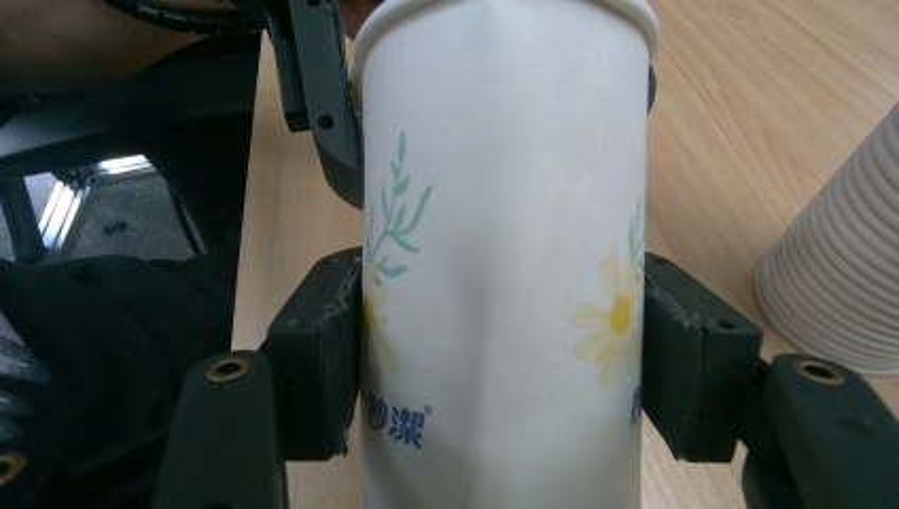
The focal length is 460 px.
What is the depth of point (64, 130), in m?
0.356
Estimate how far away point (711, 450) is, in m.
0.075
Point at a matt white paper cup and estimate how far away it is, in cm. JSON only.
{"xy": [501, 81], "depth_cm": 7.1}
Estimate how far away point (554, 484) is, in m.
0.076
